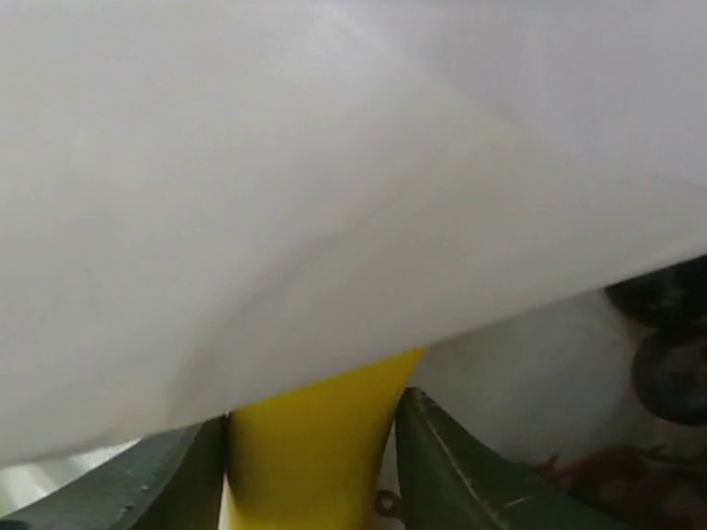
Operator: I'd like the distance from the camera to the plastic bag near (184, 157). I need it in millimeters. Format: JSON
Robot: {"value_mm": 109}
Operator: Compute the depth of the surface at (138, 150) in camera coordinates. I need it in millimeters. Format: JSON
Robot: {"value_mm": 110}
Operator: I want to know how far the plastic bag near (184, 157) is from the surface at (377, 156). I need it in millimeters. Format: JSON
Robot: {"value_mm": 30}
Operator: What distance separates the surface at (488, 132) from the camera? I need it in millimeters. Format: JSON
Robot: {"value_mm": 110}
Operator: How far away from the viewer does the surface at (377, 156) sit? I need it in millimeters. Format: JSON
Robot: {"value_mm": 109}
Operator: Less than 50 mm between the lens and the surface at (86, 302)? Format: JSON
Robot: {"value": false}
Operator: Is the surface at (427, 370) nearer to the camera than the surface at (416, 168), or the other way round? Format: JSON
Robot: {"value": "surface at (416, 168)"}
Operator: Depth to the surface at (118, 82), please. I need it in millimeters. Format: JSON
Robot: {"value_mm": 110}
